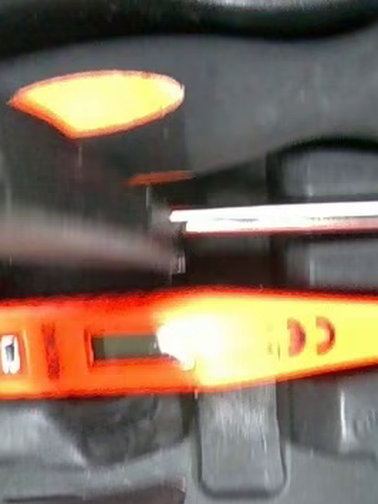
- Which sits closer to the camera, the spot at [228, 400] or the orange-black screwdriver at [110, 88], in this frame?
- Depth-wise, of the spot at [228, 400] and the orange-black screwdriver at [110, 88], the nearer is the orange-black screwdriver at [110, 88].
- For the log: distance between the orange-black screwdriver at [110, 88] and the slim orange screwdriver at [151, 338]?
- Measured point to point, the orange-black screwdriver at [110, 88] and the slim orange screwdriver at [151, 338] are 4.1 cm apart.
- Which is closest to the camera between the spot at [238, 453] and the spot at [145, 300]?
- Of the spot at [238, 453] and the spot at [145, 300], the lower depth value goes to the spot at [145, 300].
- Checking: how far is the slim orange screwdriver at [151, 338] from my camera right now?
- From the lens, the slim orange screwdriver at [151, 338] is about 9.5 cm away.
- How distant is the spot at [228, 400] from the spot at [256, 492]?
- The real-world distance between the spot at [256, 492] and the spot at [228, 400] is approximately 2.2 cm.
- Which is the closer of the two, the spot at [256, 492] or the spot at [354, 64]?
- Depth-wise, of the spot at [256, 492] and the spot at [354, 64], the nearer is the spot at [354, 64].
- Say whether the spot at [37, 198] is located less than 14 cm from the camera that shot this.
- yes
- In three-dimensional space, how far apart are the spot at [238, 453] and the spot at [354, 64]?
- The spot at [354, 64] lies at a distance from the spot at [238, 453] of about 7.9 cm.
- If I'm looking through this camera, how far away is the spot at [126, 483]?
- The camera is separated from the spot at [126, 483] by 12.0 cm.
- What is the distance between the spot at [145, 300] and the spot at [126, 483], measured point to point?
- The real-world distance between the spot at [145, 300] and the spot at [126, 483] is approximately 4.9 cm.
